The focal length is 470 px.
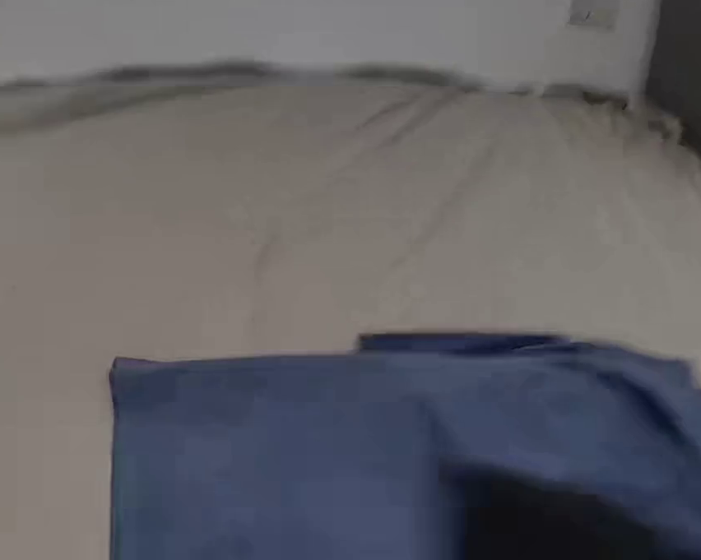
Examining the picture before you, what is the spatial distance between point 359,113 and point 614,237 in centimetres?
46.2

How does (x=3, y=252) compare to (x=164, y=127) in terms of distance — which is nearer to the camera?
(x=3, y=252)

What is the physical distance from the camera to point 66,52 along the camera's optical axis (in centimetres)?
86.2

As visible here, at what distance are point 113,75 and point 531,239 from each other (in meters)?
0.914

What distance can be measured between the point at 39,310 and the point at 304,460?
0.272m

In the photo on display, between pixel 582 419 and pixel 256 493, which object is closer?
pixel 256 493

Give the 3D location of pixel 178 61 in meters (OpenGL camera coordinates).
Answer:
(-0.378, 0.514, -0.954)

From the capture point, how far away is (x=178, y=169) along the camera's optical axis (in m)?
0.566

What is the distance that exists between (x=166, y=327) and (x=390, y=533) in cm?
24.1

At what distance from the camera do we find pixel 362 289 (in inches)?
17.67

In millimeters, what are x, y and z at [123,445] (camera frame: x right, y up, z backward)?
(-140, -111, -266)

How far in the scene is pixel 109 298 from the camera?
38.0 centimetres

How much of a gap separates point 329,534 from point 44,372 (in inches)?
9.72

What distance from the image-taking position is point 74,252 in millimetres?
417

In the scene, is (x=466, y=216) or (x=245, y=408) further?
(x=466, y=216)

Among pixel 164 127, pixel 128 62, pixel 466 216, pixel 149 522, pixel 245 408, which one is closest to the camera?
pixel 149 522

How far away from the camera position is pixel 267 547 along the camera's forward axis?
0.235m

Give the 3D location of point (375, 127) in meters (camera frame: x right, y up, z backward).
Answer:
(0.049, 0.248, -0.754)

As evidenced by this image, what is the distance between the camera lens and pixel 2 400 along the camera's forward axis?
0.277 m

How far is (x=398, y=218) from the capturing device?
551mm

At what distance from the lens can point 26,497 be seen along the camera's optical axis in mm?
233

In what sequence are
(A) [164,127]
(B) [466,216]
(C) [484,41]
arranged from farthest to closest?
(C) [484,41]
(A) [164,127]
(B) [466,216]

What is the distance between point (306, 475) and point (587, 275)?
420 millimetres
